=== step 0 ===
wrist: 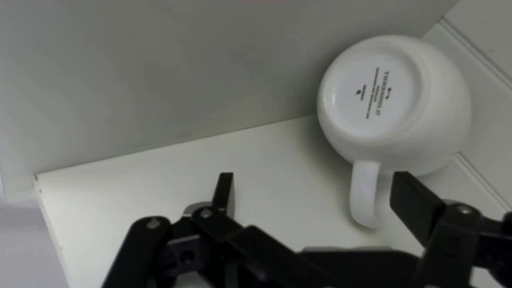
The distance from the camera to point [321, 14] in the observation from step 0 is 14.9 cm.
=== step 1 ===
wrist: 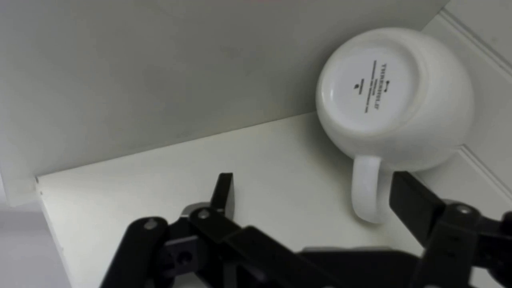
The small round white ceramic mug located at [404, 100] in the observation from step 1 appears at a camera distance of 16.6 cm.
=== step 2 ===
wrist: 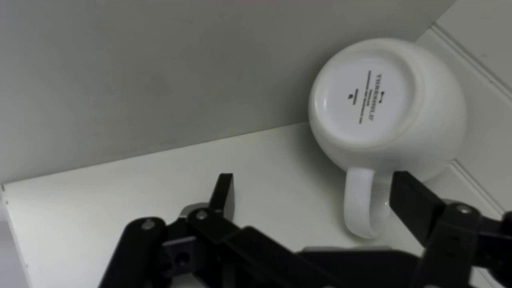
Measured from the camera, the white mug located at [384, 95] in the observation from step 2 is 16.8 cm away.
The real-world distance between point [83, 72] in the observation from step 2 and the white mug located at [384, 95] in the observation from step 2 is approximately 14.8 cm.
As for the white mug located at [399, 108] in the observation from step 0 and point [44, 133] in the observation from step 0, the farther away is the white mug located at [399, 108] in the observation from step 0.
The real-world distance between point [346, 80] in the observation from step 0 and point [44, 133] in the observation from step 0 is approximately 16.3 cm.
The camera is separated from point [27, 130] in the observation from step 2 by 10.2 cm.
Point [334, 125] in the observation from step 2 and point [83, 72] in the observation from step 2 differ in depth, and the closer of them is point [83, 72] in the observation from step 2.
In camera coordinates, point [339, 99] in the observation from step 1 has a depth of 19.0 cm.
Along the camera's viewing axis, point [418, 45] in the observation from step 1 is 16.7 cm out.
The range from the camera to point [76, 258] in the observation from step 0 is 11.8 cm.
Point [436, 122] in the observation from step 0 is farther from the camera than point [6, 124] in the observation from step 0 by 6.8 cm.
